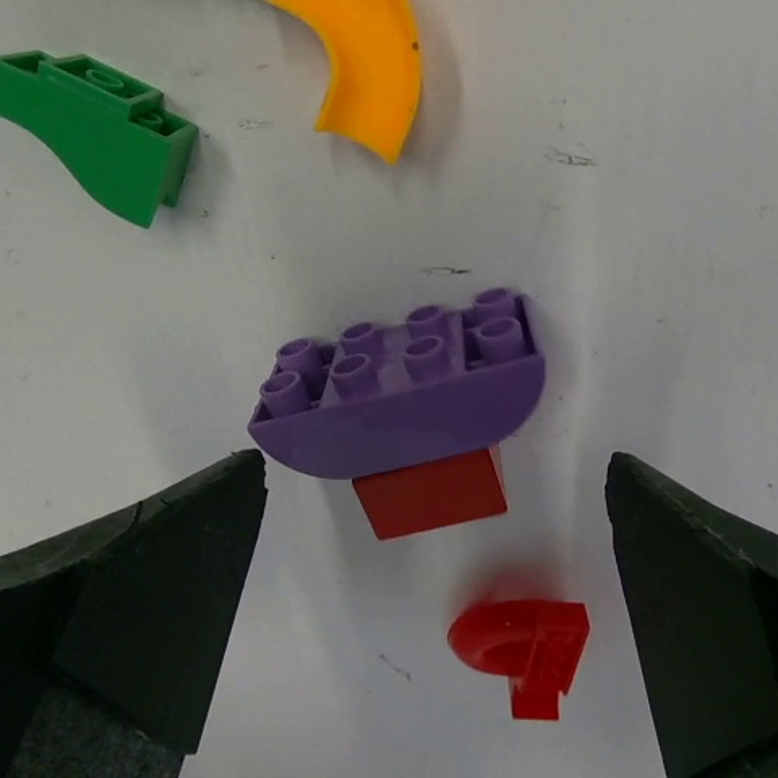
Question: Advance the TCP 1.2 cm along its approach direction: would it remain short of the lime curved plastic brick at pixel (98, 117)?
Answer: yep

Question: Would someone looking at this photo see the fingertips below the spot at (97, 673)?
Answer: nope

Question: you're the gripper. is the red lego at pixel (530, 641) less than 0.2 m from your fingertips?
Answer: yep

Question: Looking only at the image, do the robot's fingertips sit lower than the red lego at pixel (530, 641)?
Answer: nope

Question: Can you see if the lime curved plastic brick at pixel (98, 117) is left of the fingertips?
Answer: yep

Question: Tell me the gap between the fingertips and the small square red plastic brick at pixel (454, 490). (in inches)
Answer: roughly 0.4 in

